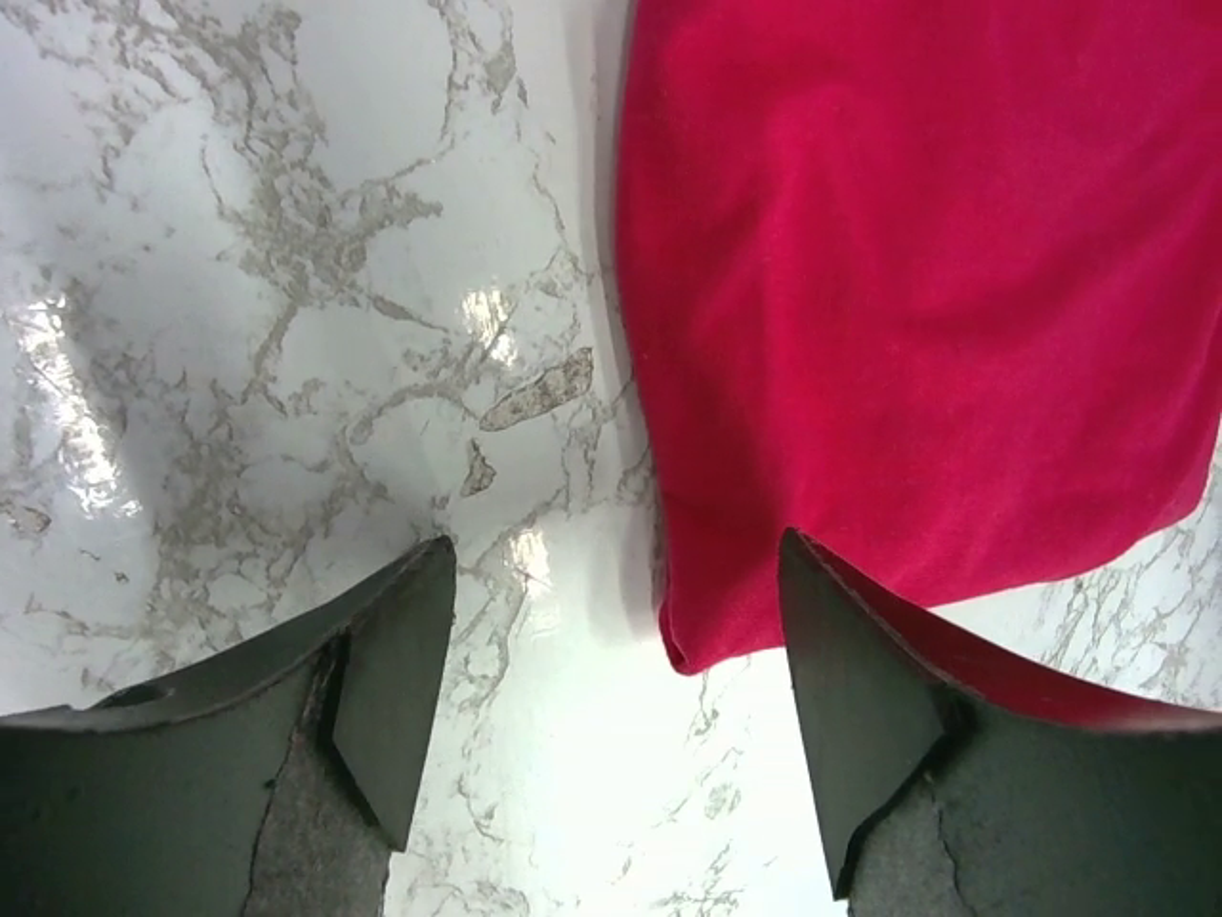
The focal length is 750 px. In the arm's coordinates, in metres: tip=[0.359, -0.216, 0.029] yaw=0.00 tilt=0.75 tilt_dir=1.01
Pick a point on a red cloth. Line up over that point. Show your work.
Red cloth: at (919, 258)
Going straight down, the gripper lands at: (577, 526)
Error right in the picture ≈ 0.082 m
Error up in the picture ≈ 0.057 m
Picture right, in the arm's axes = (cos(yaw), sin(yaw)) = (cos(0.00), sin(0.00)) = (1.000, 0.000)
Picture up, in the arm's axes = (-sin(yaw), cos(yaw)) = (0.000, 1.000)
Move = error right × picture right + error up × picture up = 0.082 × (1.000, 0.000) + 0.057 × (0.000, 1.000) = (0.082, 0.057) m
Goal = tip + move = (0.359, -0.216) + (0.082, 0.057) = (0.441, -0.159) m
Distance to move = √(0.082² + 0.057²) = 0.100 m
Lined up to begin with (within 0.02 m)? 0.100 ≥ 0.02, so no
